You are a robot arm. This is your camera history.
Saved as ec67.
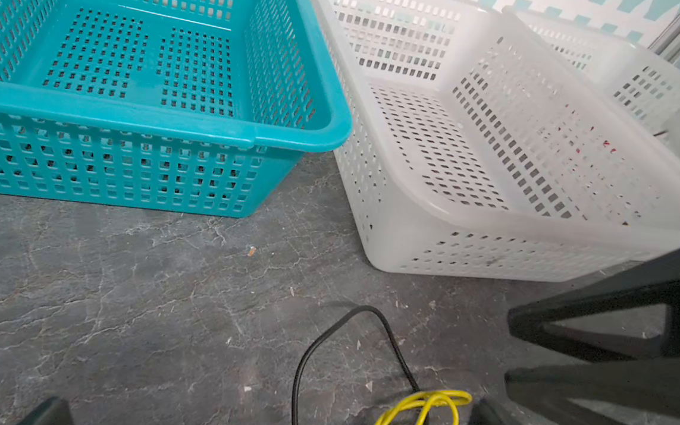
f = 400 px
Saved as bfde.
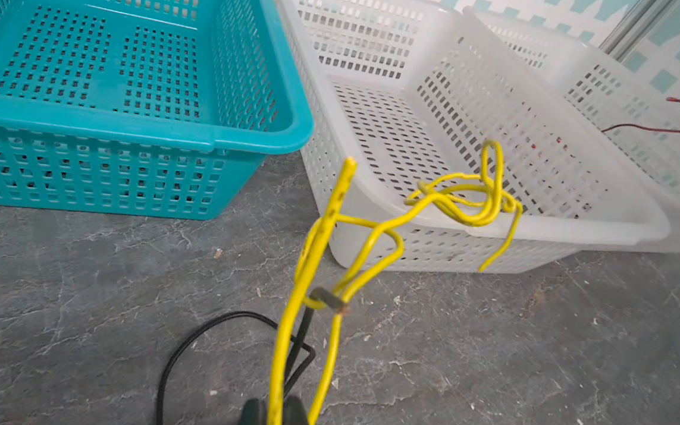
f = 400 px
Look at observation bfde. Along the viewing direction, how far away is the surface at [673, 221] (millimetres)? approximately 411 millimetres
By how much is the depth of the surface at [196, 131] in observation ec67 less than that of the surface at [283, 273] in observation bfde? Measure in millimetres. 108 millimetres
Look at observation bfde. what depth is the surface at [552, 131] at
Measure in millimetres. approximately 411 millimetres
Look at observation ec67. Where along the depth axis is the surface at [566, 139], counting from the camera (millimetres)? approximately 423 millimetres
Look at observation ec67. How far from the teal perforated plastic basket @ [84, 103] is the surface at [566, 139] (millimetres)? approximately 416 millimetres
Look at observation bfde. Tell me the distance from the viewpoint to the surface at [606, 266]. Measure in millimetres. approximately 480 millimetres
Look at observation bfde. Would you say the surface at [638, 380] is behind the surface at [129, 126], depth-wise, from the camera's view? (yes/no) yes
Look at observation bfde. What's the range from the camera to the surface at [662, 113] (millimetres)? approximately 599 millimetres
